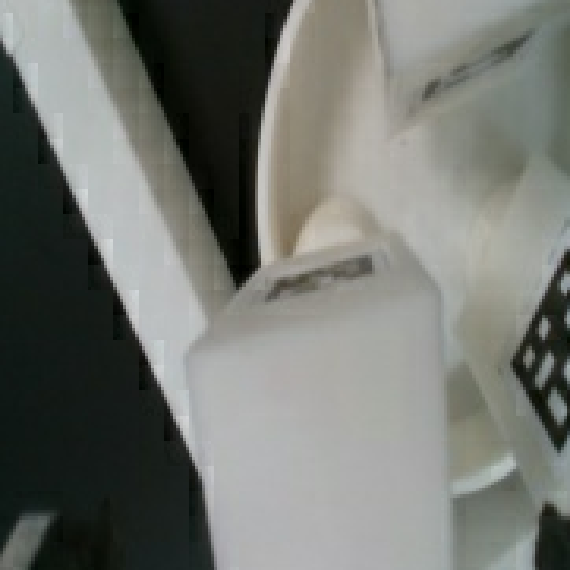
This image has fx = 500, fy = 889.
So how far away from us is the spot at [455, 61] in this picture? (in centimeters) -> Approximately 7.4 cm
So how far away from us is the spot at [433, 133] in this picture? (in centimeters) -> Approximately 15.4 cm
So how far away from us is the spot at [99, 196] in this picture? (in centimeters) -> Approximately 14.7 cm
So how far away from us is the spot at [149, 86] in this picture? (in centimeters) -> Approximately 16.7 cm
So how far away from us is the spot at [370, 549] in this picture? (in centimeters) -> Approximately 7.2 cm
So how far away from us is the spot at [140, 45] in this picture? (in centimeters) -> Approximately 16.9 cm
